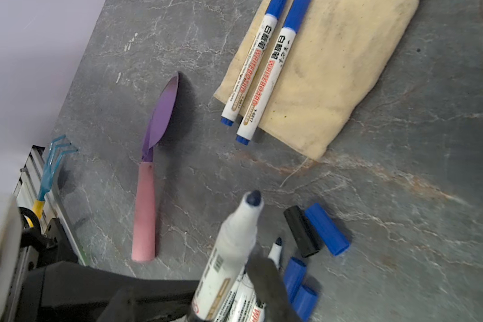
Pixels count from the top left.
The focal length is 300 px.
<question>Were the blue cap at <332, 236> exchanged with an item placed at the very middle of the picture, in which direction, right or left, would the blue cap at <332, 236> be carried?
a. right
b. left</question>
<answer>b</answer>
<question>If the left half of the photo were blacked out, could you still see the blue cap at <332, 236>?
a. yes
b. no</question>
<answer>a</answer>
